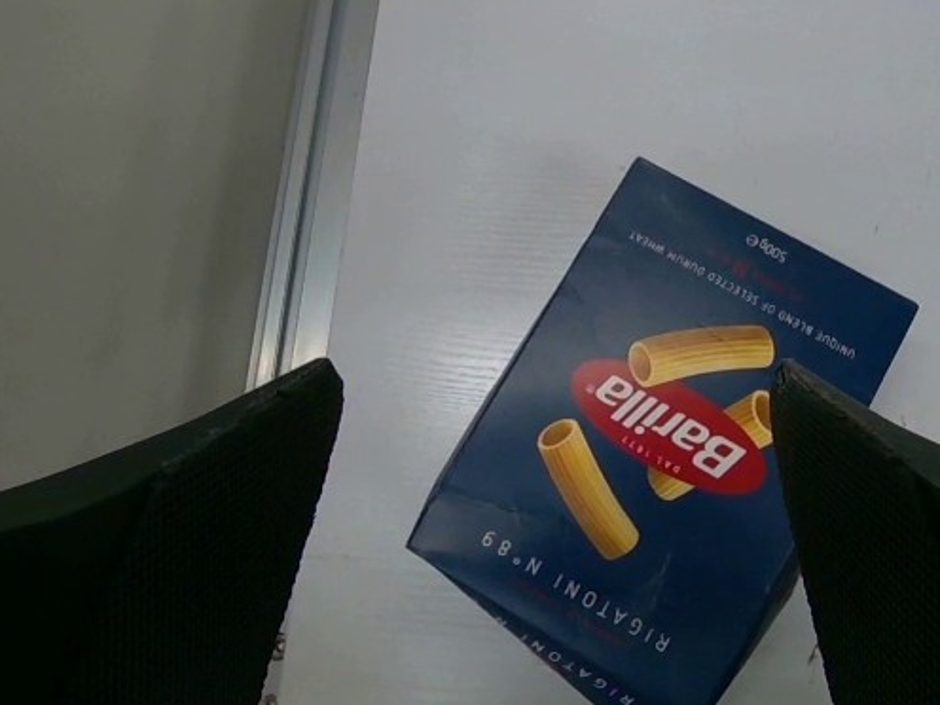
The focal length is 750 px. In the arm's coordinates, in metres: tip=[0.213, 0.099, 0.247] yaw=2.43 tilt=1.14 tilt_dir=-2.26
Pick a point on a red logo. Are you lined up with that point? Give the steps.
Red logo: at (666, 425)
Spot straight below the gripper: (587, 428)
Offset right in the image ≈ 0.032 m
Offset up in the image ≈ 0.001 m
Image right, in the arm's axes = (cos(yaw), sin(yaw)) = (cos(2.43), sin(2.43)) = (-0.757, 0.653)
Image up, in the arm's axes = (-sin(yaw), cos(yaw)) = (-0.653, -0.757)
Move = offset right × image right + offset up × image up = 0.032 × (-0.757, 0.653) + 0.001 × (-0.653, -0.757) = (-0.025, 0.020) m
Goal = tip + move = (0.213, 0.099) + (-0.025, 0.020) = (0.188, 0.119) m
Length of the move = √((-0.025)² + 0.020²) = 0.032 m
Lined up (within 0.02 m)? 0.032 ≥ 0.02, so no
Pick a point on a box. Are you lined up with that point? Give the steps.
Box: at (607, 514)
Spot straight below the gripper: (587, 428)
Offset right in the image ≈ 0.007 m
Offset up in the image ≈ -0.035 m
Image right, in the arm's axes = (cos(yaw), sin(yaw)) = (cos(2.43), sin(2.43)) = (-0.757, 0.653)
Image up, in the arm's axes = (-sin(yaw), cos(yaw)) = (-0.653, -0.757)
Move = offset right × image right + offset up × image up = 0.007 × (-0.757, 0.653) + (-0.035) × (-0.653, -0.757) = (0.018, 0.031) m
Goal = tip + move = (0.213, 0.099) + (0.018, 0.031) = (0.231, 0.130) m
Length of the move = √(0.018² + 0.031²) = 0.036 m
Lined up (within 0.02 m)? 0.036 ≥ 0.02, so no
